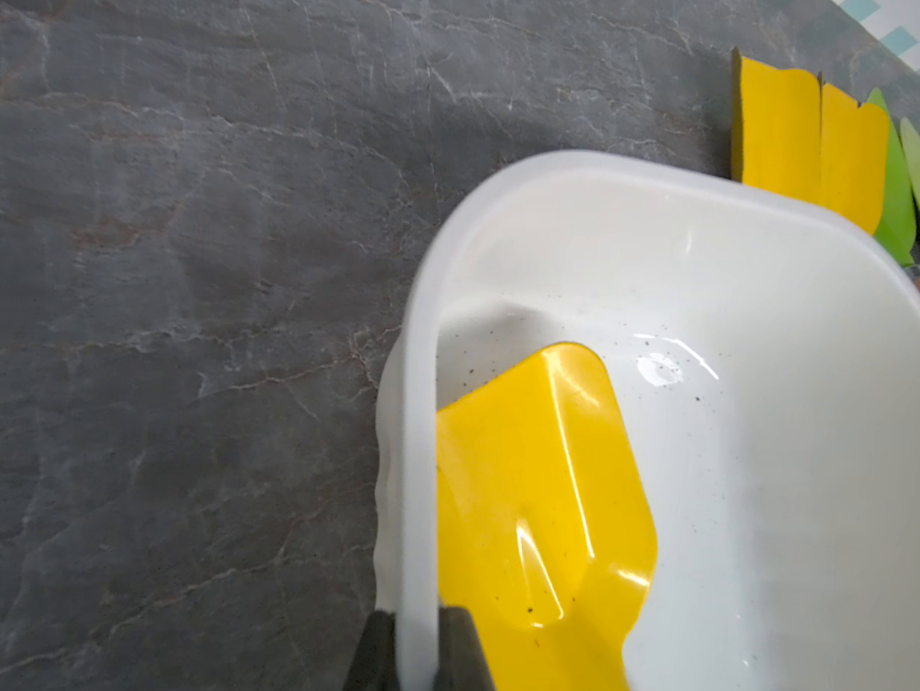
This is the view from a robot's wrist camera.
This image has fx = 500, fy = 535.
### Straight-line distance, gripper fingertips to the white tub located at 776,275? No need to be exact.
Distance is 6 inches.

